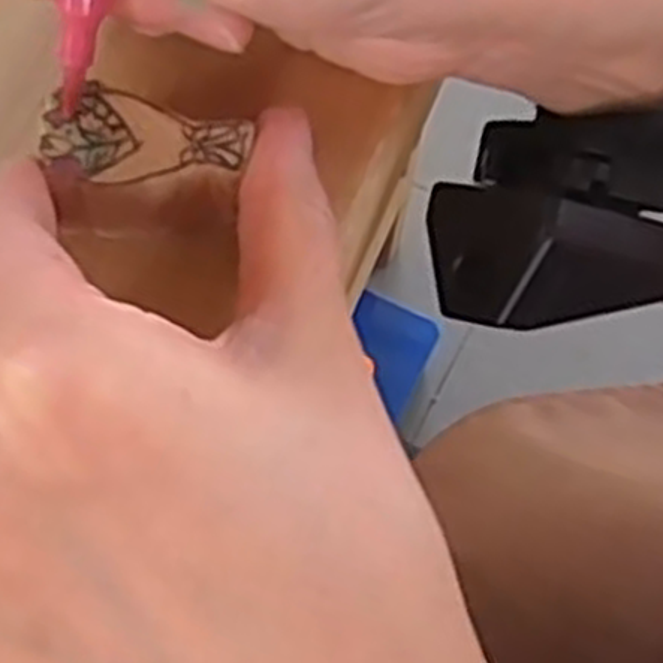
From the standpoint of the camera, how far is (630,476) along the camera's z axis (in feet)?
1.272

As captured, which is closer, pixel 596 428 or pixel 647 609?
pixel 647 609

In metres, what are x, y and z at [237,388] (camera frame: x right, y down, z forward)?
(-0.014, 0.008, 0.162)

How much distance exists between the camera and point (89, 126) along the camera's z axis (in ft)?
0.672

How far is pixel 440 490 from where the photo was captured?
1.207ft

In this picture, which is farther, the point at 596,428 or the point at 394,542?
the point at 596,428

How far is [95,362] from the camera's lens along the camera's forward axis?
0.148 m

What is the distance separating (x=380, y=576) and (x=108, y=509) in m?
0.042

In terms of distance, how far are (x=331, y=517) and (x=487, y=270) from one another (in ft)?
0.312

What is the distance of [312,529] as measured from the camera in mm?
159

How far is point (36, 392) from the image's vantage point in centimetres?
14.5

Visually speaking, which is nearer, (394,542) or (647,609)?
(394,542)

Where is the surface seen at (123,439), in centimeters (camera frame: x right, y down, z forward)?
(-2.8, 1.5, 14.8)

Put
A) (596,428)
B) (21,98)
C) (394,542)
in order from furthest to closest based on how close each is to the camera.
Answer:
1. (596,428)
2. (21,98)
3. (394,542)

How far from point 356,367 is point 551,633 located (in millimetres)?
177

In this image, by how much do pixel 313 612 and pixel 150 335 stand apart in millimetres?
45

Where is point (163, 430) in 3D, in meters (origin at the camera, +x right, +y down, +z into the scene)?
(-0.023, 0.013, 0.150)

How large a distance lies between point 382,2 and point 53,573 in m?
0.105

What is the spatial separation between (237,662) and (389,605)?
2.4 cm

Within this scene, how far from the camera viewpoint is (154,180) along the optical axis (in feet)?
0.664

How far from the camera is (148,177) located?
202mm

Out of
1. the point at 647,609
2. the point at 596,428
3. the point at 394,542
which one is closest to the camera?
the point at 394,542

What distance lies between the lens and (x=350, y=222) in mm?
221
